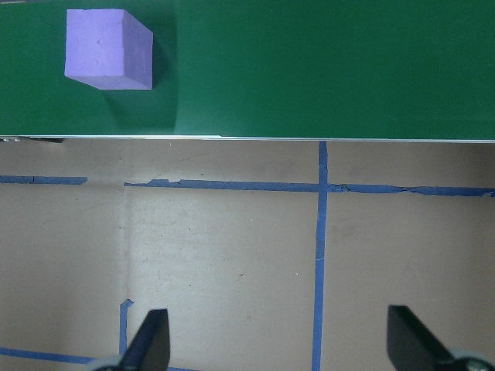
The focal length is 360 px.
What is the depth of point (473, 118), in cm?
32.8
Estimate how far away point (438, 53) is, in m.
0.332
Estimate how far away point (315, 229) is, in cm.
42.8
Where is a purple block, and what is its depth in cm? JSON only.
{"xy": [107, 59], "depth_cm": 30.8}
